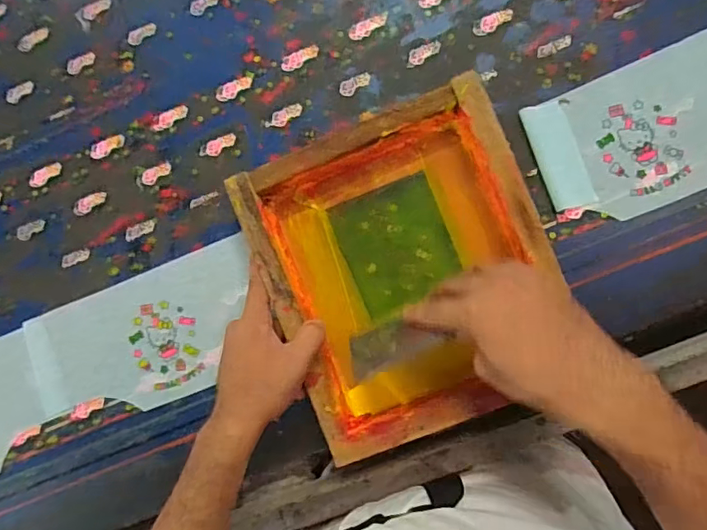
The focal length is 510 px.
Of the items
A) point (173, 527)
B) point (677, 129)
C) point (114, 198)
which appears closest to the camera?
point (173, 527)

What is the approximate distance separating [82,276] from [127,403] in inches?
5.66

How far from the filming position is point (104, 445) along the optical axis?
539mm

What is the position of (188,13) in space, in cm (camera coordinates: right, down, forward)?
(-18.0, -27.5, 56.8)

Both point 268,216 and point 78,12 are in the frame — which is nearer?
point 268,216

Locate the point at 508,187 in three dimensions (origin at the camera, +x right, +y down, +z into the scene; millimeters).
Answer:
(137, -69, 452)

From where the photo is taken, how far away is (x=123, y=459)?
20.91 inches

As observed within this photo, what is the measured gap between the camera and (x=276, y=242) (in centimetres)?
49.3

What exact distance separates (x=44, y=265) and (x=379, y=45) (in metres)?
0.428

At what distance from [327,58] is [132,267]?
30.2 centimetres

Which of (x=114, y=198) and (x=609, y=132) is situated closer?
(x=609, y=132)

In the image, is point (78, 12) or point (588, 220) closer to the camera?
point (588, 220)

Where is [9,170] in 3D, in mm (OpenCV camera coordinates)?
(-383, -105, 584)

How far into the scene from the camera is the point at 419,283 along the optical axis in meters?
0.503

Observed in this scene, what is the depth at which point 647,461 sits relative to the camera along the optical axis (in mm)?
292

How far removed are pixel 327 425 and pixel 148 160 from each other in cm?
33.8

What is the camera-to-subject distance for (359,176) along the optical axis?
0.515 meters

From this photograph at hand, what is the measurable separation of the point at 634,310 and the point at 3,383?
651 millimetres

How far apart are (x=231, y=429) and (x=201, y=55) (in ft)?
1.288

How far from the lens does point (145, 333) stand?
540mm

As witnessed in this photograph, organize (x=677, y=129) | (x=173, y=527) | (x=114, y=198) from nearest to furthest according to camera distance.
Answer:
(x=173, y=527)
(x=677, y=129)
(x=114, y=198)

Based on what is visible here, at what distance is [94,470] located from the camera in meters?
0.535

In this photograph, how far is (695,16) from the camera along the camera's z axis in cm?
48.4
